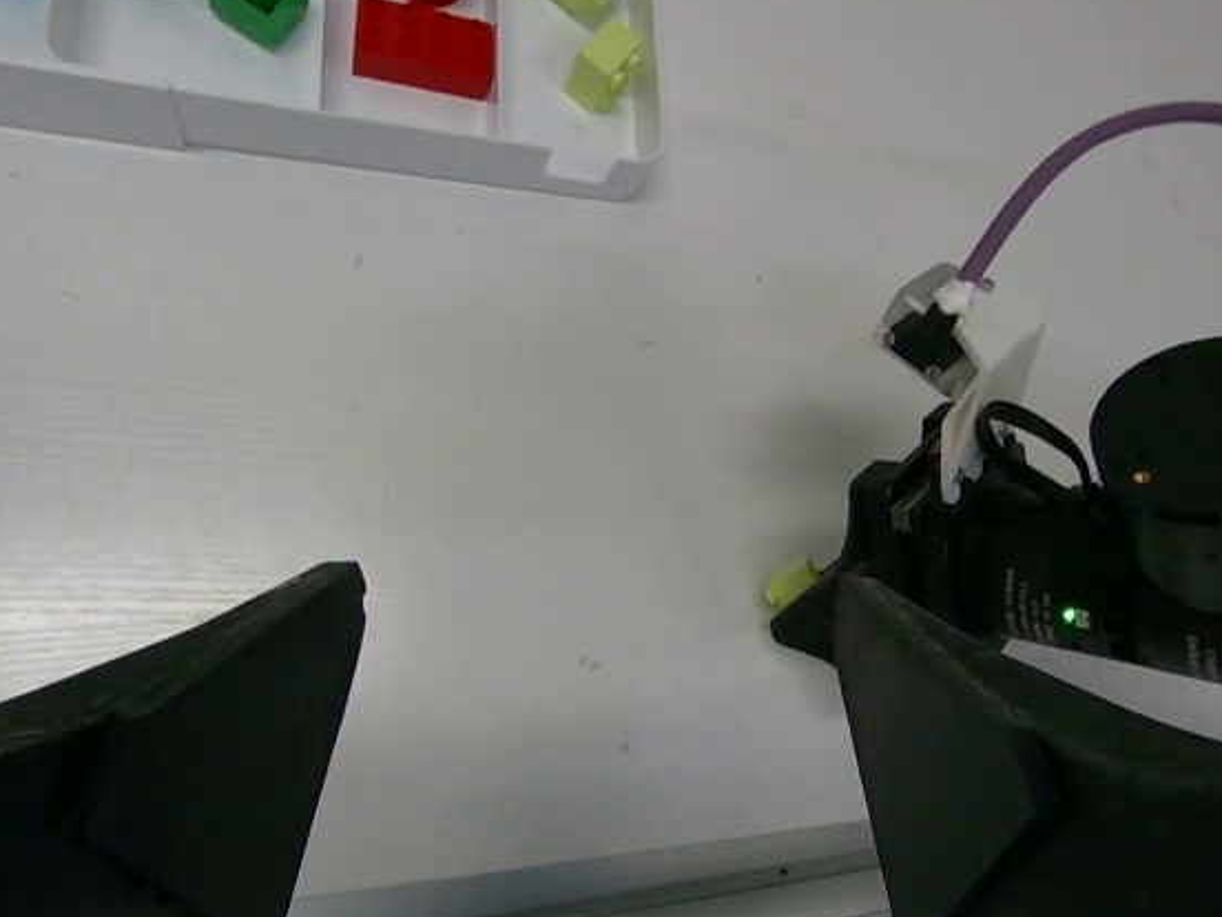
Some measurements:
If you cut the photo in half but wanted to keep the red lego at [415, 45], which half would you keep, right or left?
left
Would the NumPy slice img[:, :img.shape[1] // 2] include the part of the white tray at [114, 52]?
yes
